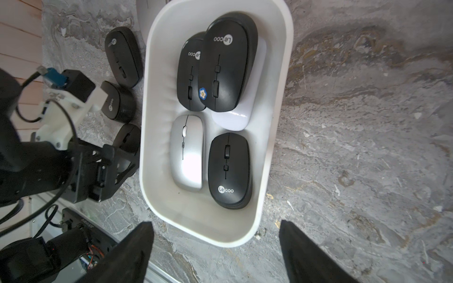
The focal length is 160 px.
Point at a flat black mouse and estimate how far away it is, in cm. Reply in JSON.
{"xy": [229, 172], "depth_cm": 20.0}
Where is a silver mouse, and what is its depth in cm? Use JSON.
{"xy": [187, 151], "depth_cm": 22.6}
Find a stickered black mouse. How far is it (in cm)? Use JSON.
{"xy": [228, 64], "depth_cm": 16.4}
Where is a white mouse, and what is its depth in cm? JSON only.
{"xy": [245, 117], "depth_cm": 20.0}
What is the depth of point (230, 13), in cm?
16.3
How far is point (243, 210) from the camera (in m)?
0.205
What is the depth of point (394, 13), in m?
0.153
